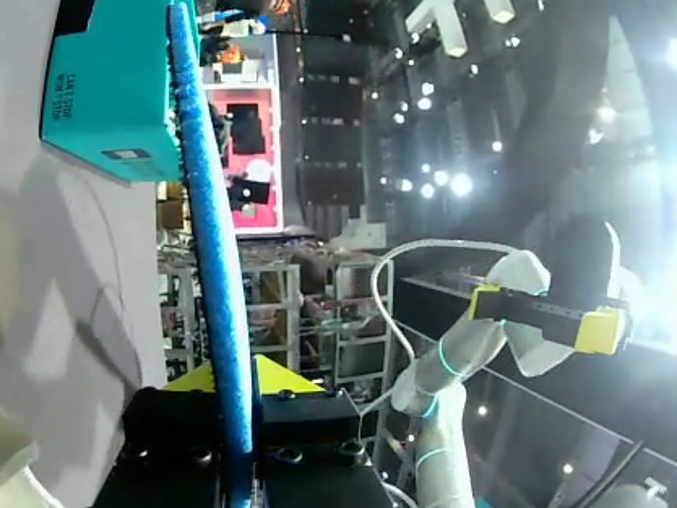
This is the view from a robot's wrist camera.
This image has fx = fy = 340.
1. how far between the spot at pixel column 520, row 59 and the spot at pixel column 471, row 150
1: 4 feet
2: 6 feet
2
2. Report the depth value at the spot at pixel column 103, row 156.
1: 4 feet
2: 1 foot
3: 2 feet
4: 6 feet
2
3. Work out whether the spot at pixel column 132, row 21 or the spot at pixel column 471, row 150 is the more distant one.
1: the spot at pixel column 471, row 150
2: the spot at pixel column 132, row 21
1
